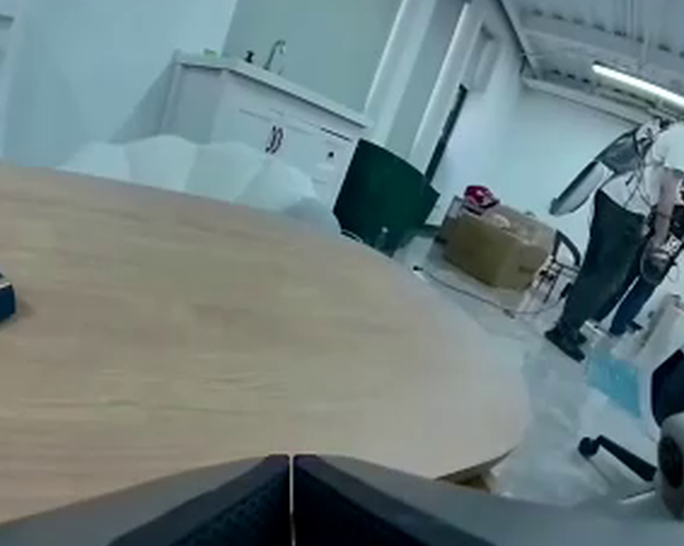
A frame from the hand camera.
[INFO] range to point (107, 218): 33.0 cm
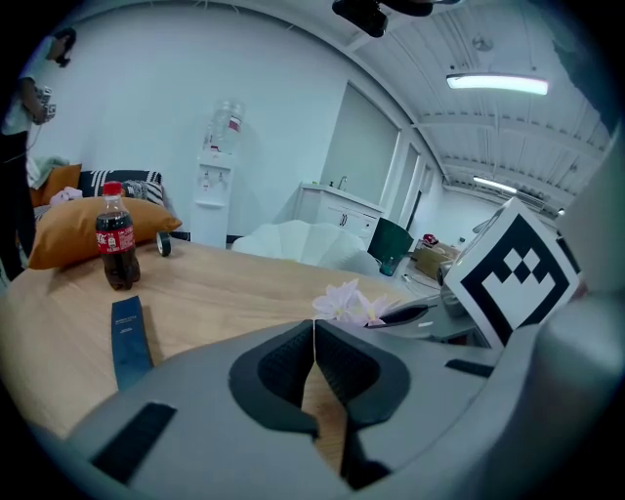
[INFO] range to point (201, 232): 101.4 cm
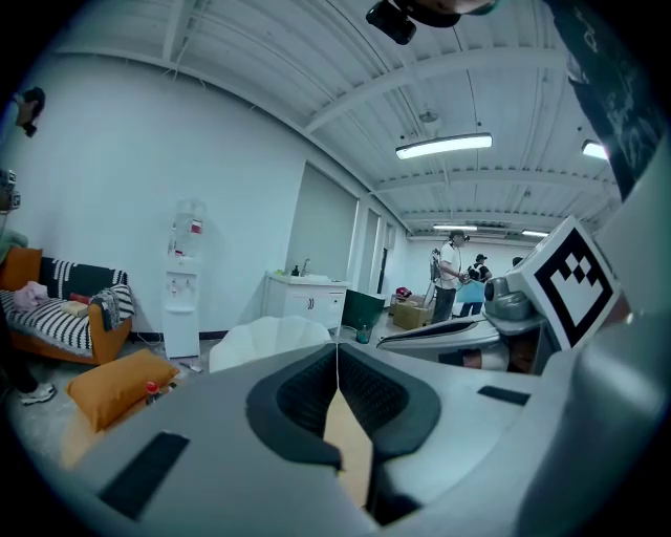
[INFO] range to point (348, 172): 263.7 cm
